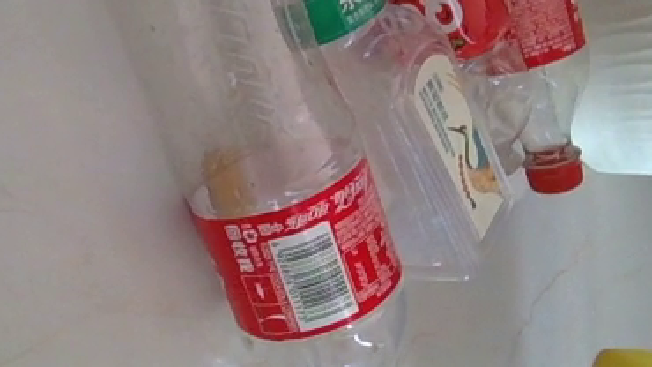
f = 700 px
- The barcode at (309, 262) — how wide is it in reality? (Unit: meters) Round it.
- approximately 0.02 m
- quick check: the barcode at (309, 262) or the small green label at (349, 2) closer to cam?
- the barcode
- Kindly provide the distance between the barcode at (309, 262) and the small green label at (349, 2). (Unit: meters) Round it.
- approximately 0.10 m
